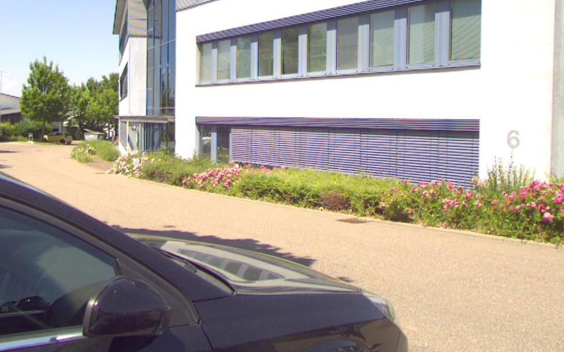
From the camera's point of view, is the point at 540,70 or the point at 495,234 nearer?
the point at 495,234

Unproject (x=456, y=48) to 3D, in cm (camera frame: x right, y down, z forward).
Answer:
(423, -306, 1486)

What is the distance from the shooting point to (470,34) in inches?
576

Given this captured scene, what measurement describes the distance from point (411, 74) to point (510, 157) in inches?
127

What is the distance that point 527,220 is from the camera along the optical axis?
32.1 feet

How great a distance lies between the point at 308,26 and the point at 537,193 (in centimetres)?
1044

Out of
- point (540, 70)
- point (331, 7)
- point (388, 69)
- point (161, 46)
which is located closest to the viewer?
point (540, 70)

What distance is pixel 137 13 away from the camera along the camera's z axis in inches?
1225

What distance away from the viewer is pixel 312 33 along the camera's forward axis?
1832 centimetres

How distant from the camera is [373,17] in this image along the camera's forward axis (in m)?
16.6

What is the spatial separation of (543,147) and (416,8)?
4.70m

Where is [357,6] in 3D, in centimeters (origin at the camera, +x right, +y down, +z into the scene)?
(214, -470, 1676)

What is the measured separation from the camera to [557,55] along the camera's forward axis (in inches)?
509

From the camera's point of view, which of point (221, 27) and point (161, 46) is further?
point (161, 46)

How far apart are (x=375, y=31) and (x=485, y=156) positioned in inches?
192

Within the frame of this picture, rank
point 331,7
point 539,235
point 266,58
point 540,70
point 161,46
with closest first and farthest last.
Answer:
point 539,235 < point 540,70 < point 331,7 < point 266,58 < point 161,46

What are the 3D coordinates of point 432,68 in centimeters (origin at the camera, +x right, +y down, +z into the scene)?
(372, -264, 1513)

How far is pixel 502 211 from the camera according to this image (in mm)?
10442

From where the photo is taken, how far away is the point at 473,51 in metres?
14.6

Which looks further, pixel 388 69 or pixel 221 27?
pixel 221 27

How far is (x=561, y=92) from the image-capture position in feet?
43.1

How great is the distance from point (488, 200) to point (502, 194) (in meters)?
0.56

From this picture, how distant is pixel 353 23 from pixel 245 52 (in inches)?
203
